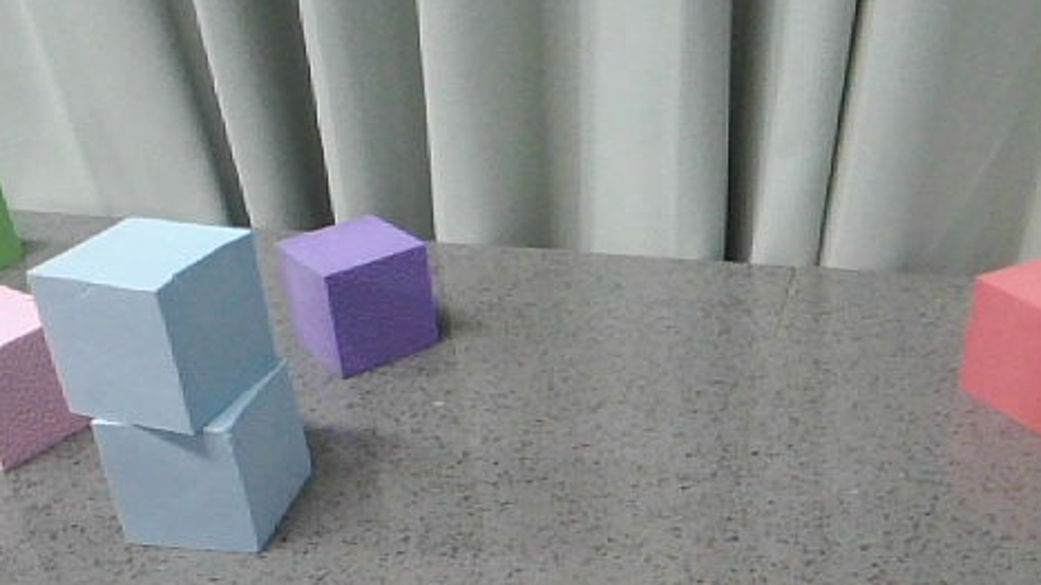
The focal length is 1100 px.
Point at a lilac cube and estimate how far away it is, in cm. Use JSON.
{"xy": [354, 275], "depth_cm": 56.0}
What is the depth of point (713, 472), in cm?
48.7
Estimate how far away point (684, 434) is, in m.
0.515
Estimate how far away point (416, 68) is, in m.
0.736
